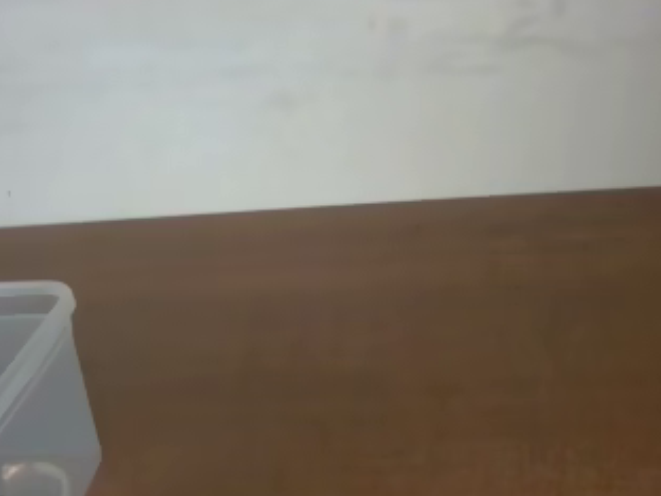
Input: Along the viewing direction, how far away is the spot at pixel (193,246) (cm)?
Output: That's 58.7 centimeters.
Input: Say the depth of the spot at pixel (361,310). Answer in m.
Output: Its depth is about 0.470 meters.
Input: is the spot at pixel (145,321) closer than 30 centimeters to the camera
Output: No.
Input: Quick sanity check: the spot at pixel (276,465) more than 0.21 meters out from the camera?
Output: Yes.
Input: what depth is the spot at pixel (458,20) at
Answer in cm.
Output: 55.2 centimeters or so.
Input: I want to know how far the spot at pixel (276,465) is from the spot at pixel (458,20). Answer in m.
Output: Somewhere around 0.379 meters.
